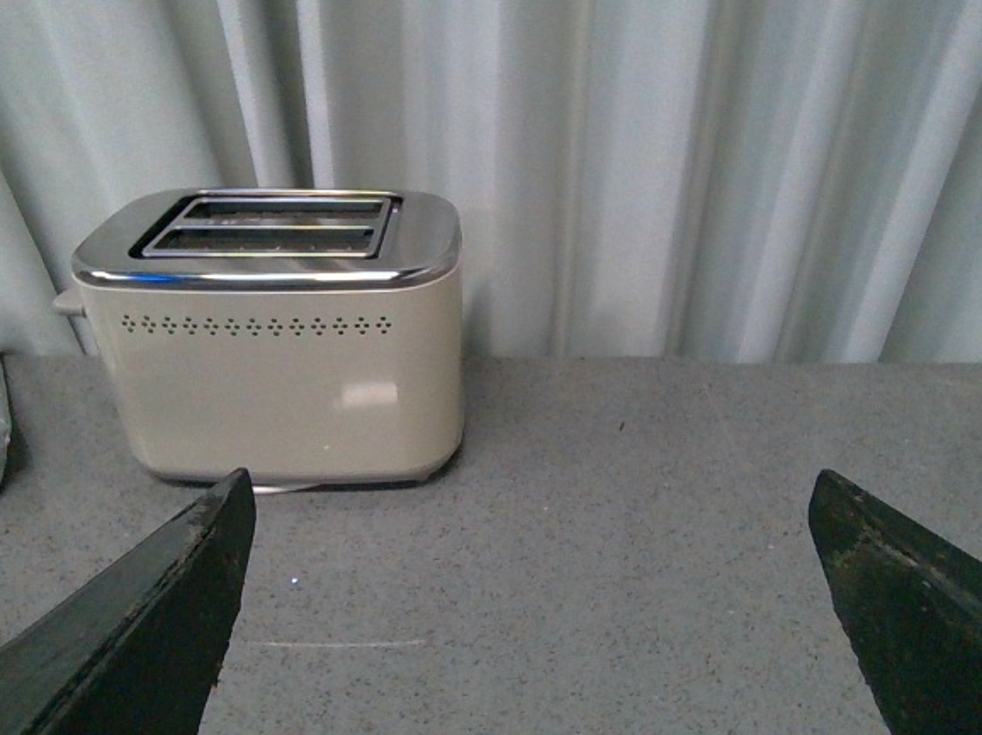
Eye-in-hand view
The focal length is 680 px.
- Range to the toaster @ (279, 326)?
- 41.4 cm
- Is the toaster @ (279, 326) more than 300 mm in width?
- nope
